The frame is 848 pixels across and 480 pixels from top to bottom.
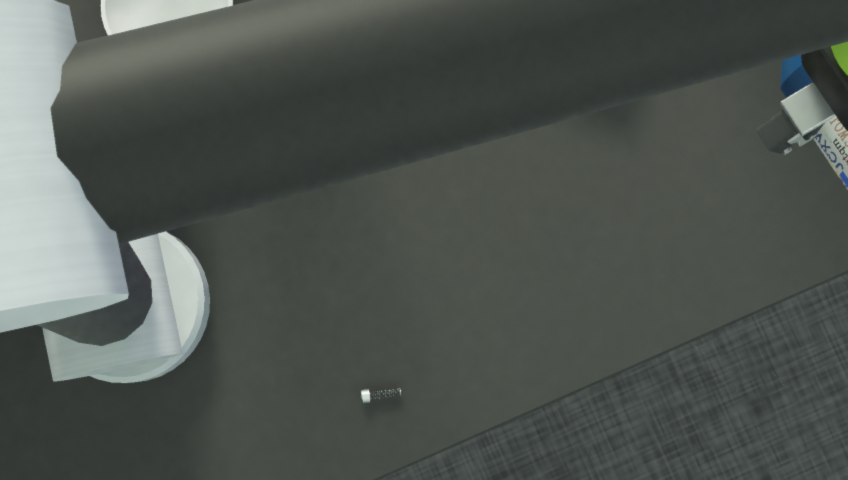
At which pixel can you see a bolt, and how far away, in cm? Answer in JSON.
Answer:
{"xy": [373, 395], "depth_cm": 117.1}

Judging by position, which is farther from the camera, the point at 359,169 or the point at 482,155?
the point at 482,155

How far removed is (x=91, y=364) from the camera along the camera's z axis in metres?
1.044

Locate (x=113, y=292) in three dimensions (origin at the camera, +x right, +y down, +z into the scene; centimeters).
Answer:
(-9.6, 1.6, 50.7)

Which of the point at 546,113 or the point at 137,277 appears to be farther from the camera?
the point at 137,277

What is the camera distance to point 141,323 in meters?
1.044

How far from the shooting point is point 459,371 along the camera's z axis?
1.178 metres

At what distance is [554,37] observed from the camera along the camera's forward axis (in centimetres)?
54.6

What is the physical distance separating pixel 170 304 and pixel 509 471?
31.74 inches

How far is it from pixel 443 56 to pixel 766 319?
53.24 inches

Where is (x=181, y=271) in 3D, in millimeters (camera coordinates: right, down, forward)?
(-169, 22, 1151)

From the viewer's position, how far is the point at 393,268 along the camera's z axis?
3.885 ft

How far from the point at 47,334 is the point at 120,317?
17.7cm

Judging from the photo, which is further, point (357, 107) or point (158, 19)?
point (158, 19)

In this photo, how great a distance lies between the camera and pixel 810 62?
803mm

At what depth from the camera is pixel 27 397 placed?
1.181 meters

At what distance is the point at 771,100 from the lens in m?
1.189

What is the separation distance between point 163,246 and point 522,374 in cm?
27.0
